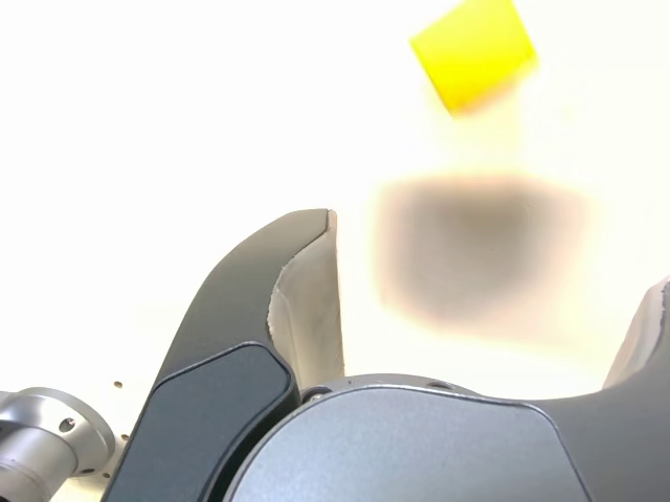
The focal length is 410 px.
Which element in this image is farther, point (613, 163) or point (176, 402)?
point (613, 163)

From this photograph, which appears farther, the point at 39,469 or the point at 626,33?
the point at 39,469

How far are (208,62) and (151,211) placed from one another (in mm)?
104

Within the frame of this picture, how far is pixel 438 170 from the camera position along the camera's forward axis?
9.04 inches

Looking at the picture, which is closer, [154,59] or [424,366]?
[154,59]

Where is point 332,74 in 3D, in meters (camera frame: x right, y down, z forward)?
(0.000, -0.093, 0.215)

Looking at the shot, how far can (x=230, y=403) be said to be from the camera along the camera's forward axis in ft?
0.212

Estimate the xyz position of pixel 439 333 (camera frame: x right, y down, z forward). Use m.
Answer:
(0.073, 0.055, 0.277)

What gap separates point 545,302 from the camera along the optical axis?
0.255 m

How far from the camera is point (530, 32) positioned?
0.195m

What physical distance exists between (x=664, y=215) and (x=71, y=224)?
36.8cm

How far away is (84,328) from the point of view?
12.73 inches

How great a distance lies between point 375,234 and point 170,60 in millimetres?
153

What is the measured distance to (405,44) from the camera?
0.204 meters

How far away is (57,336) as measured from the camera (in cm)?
33.1

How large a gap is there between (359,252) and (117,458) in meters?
0.323

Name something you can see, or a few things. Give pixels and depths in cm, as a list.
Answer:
- yellow cube (474, 53): 16.8 cm

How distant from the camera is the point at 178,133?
9.51 inches
